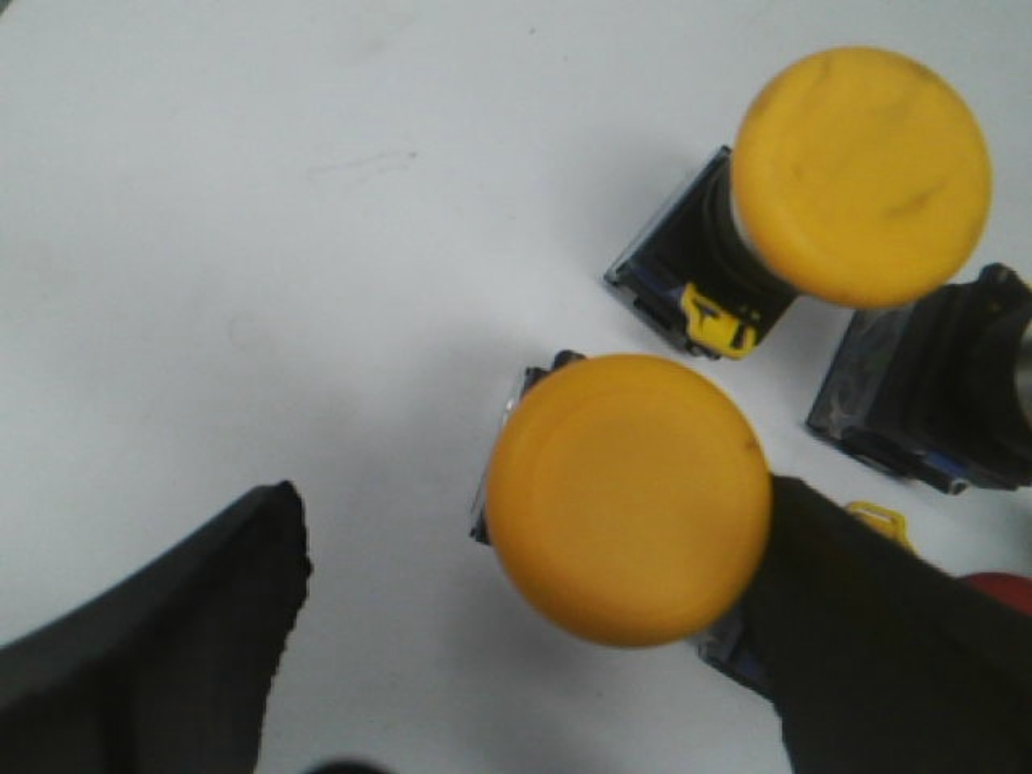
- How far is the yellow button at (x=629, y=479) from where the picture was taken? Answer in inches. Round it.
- 4 in
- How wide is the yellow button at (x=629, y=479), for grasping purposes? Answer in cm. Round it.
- 4 cm
